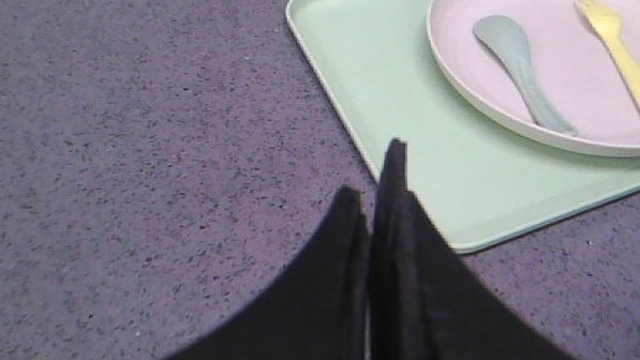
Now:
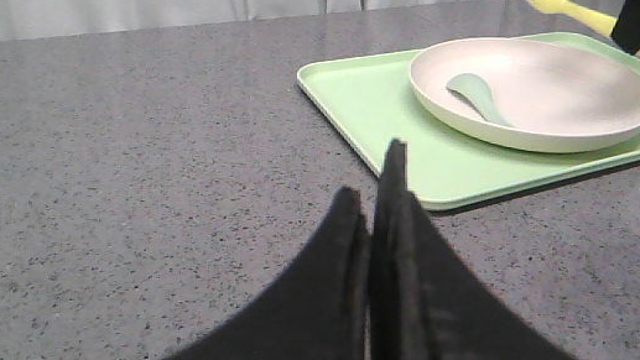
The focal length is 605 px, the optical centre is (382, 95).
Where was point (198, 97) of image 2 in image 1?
[163, 39]
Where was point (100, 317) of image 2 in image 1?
out of view
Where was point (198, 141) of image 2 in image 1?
[162, 121]
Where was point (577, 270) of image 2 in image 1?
[626, 352]
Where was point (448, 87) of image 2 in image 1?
[475, 33]
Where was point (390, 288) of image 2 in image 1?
on the gripper
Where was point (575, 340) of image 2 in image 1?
out of view
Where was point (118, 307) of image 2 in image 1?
out of view
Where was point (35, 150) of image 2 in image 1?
out of view
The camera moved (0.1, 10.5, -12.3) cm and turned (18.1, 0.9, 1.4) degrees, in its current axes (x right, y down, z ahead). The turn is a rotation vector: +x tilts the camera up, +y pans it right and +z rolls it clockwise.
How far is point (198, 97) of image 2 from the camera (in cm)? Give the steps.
Same point in image 1: (163, 39)
Lens distortion: small
Without the rotation = (163, 39) rotated by (-18.1, -0.9, -1.4) degrees = (148, 239)
Shift in y = 239 - 97 = 142 px
Pixels from centre = 239 - 95 = 144 px
Depth = (focal length · move down - pixels from centre · move ahead) / shift = (605 · 10.5 - 144 · (-12.3)) / 142 = (6352.5 - (-1771.2)) / 142 = 8123.7 / 142 = 57.2 cm
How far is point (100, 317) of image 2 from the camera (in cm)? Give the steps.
Same point in image 1: out of view, so can't triangulate
Depth by eye ≈ 32.1 cm
